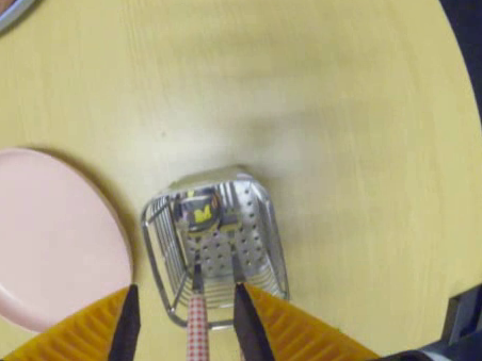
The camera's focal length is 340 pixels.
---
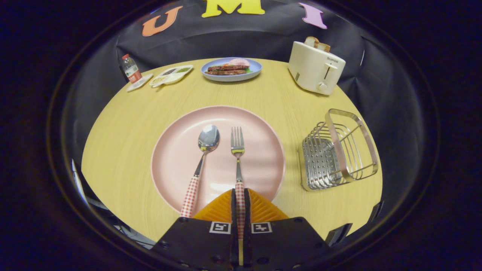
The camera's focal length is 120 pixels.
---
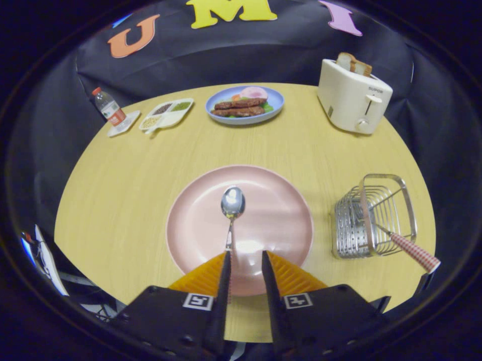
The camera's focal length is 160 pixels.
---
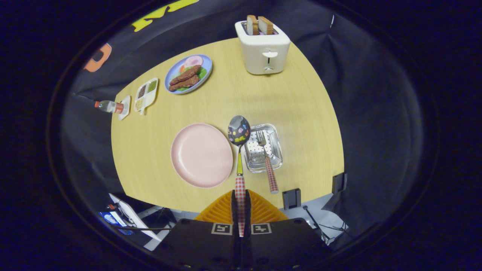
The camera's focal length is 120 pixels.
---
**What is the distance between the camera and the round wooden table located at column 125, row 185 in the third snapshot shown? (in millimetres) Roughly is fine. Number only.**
282

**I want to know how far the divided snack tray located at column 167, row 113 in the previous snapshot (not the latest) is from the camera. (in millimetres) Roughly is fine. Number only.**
391

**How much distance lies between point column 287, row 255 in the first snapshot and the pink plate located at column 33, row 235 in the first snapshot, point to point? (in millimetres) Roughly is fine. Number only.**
230

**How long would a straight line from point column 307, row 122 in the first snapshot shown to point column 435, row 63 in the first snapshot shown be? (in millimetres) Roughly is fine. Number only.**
158

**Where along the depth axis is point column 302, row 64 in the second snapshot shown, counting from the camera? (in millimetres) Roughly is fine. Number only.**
245

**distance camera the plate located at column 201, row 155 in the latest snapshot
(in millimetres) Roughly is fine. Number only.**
337

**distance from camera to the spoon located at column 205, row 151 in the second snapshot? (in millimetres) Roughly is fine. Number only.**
176

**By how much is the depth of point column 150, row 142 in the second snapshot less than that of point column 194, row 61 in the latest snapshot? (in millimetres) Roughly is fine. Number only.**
162

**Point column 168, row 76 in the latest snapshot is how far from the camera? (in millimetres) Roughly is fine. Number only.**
344

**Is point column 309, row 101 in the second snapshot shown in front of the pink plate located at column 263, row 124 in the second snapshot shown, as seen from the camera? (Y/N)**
N.

